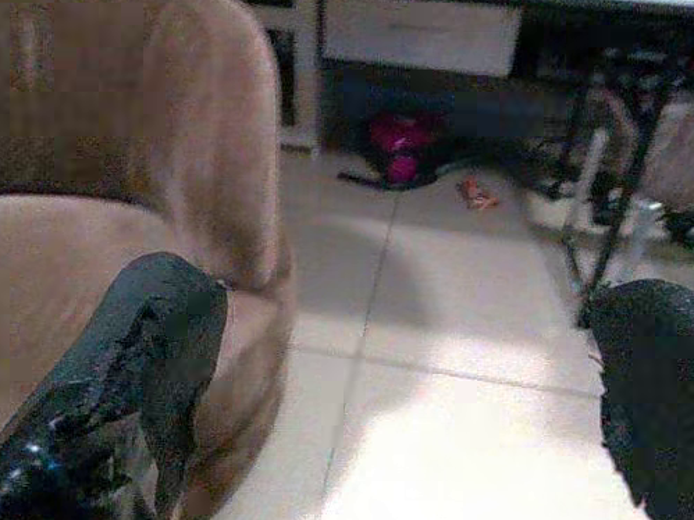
At what distance from the camera does point 301,517 appear?
About 0.875 m.
At what distance from the camera does point 594,163 appear?
About 1.338 m.
At what distance from the camera does point 64,221 appear?
About 0.864 m.
At what distance from the camera does point 67,109 appear?
About 0.879 m.
